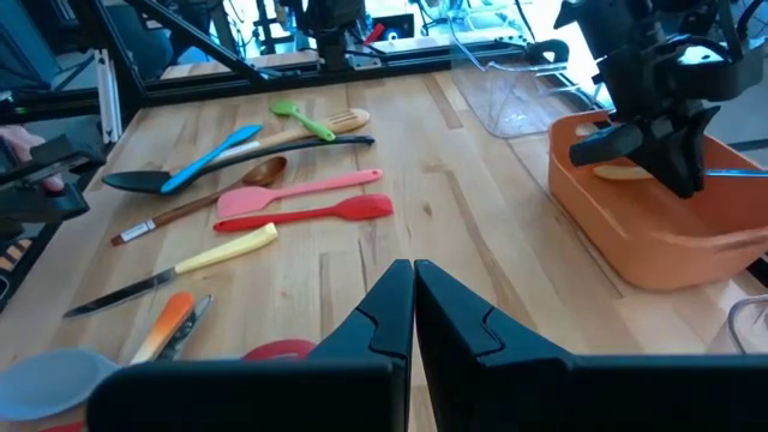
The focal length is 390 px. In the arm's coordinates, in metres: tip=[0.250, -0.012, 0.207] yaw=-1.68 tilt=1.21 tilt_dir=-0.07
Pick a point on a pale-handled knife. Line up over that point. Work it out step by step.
Pale-handled knife: at (262, 235)
Going straight down, the gripper lands: below the picture
Error right in the picture ~ -0.164 m
Error up in the picture ~ 0.233 m
Picture right, in the arm's axes = (cos(yaw), sin(yaw)) = (cos(-1.68), sin(-1.68)) = (-0.109, -0.994)
Picture up, in the arm's axes = (-sin(yaw), cos(yaw)) = (0.994, -0.109)
Move = error right * picture right + error up * picture up = -0.164 * (-0.109, -0.994) + 0.233 * (0.994, -0.109) = (0.249, 0.138) m
Goal = tip + move = (0.250, -0.012) + (0.249, 0.138) = (0.499, 0.126) m
Length of the move = sqrt(0.249**2 + 0.138**2) = 0.285 m
Lined up already (within 0.02 m)? 0.285 >= 0.02, so no
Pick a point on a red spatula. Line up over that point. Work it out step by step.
Red spatula: at (361, 208)
Going straight down, the gripper lands: below the picture
Error right in the picture ~ -0.058 m
Error up in the picture ~ 0.278 m
Picture right, in the arm's axes = (cos(yaw), sin(yaw)) = (cos(-1.68), sin(-1.68)) = (-0.109, -0.994)
Picture up, in the arm's axes = (-sin(yaw), cos(yaw)) = (0.994, -0.109)
Move = error right * picture right + error up * picture up = -0.058 * (-0.109, -0.994) + 0.278 * (0.994, -0.109) = (0.283, 0.027) m
Goal = tip + move = (0.250, -0.012) + (0.283, 0.027) = (0.533, 0.015) m
Length of the move = sqrt(0.283**2 + 0.027**2) = 0.284 m
Lined up already (within 0.02 m)? 0.284 >= 0.02, so no
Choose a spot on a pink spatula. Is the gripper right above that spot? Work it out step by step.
Pink spatula: at (244, 199)
Going straight down, the gripper lands: below the picture
Error right in the picture ~ -0.203 m
Error up in the picture ~ 0.302 m
Picture right, in the arm's axes = (cos(yaw), sin(yaw)) = (cos(-1.68), sin(-1.68)) = (-0.109, -0.994)
Picture up, in the arm's axes = (-sin(yaw), cos(yaw)) = (0.994, -0.109)
Move = error right * picture right + error up * picture up = -0.203 * (-0.109, -0.994) + 0.302 * (0.994, -0.109) = (0.322, 0.169) m
Goal = tip + move = (0.250, -0.012) + (0.322, 0.169) = (0.572, 0.157) m
Length of the move = sqrt(0.322**2 + 0.169**2) = 0.364 m
Lined up (within 0.02 m)? 0.364 >= 0.02, so no
